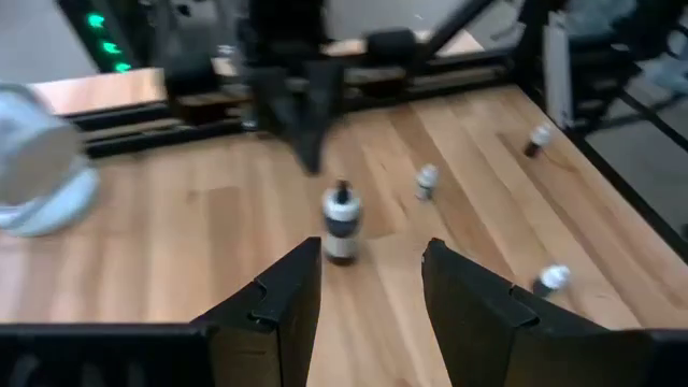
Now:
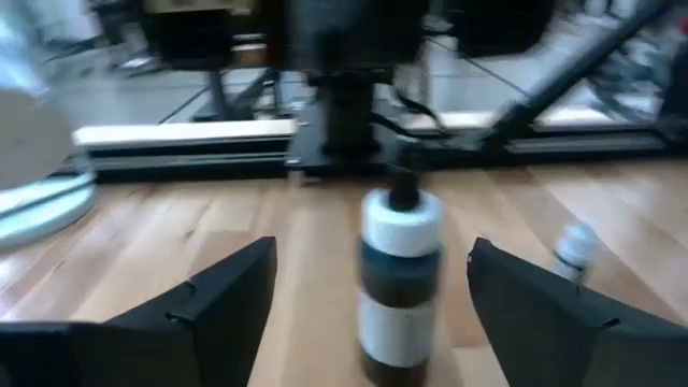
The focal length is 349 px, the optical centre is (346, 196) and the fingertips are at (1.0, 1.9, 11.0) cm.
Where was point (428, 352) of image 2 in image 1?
[356, 246]
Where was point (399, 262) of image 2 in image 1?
[346, 224]
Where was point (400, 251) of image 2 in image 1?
[346, 221]
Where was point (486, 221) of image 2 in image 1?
[384, 155]
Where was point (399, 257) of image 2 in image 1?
[346, 223]
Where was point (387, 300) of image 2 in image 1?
[340, 236]
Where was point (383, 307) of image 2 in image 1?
[338, 238]
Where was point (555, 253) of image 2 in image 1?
[418, 182]
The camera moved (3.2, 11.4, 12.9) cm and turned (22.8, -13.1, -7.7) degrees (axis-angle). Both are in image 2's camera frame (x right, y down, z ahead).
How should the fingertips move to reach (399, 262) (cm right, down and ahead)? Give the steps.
Same point in image 1: (346, 224)
Lens distortion: small
Without the rotation = (346, 224) rotated by (-22.8, 13.1, 7.7) degrees = (418, 386)
Shift in y = 386 - 262 = 124 px
Pixels from centre = 386 - 196 = 190 px
Depth = (focal length * move down - pixels from centre * move ahead) / shift = (349 * 11.4 - 190 * 12.9) / 124 = (3978.6 - 2451) / 124 = 1527.6 / 124 = 12.3 cm
Right of the camera = (x - centre x) * depth / focal length = (399 - 346) * 12.3 / 349 = 1.9 cm
Down from the camera = (y - centre y) * depth / focal length = (262 - 196) * 12.3 / 349 = 2.3 cm
Offset = (right, down, depth) - fingertips = (1.9, 2.3, 12.3) - (1.0, 1.9, 11.0) = (0.9, 0.4, 1.3) cm
Is that point where the fingertips would close? maybe
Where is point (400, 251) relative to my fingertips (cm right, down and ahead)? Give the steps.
Same point in image 1: (346, 221)
Lens distortion: small
Without the rotation = (346, 221) rotated by (-22.8, 13.1, 7.7) degrees = (419, 382)
Shift in y = 382 - 251 = 131 px
Pixels from centre = 382 - 196 = 186 px
Depth = (focal length * move down - pixels from centre * move ahead) / shift = (349 * 11.4 - 186 * 12.9) / 131 = (3978.6 - 2399.4) / 131 = 1579.2 / 131 = 12.1 cm
Right of the camera = (x - centre x) * depth / focal length = (400 - 346) * 12.1 / 349 = 1.9 cm
Down from the camera = (y - centre y) * depth / focal length = (251 - 196) * 12.1 / 349 = 1.9 cm
Offset = (right, down, depth) - fingertips = (1.9, 1.9, 12.1) - (1.0, 1.9, 11.0) = (0.9, 0.0, 1.1) cm
Is that point where the fingertips would close? maybe
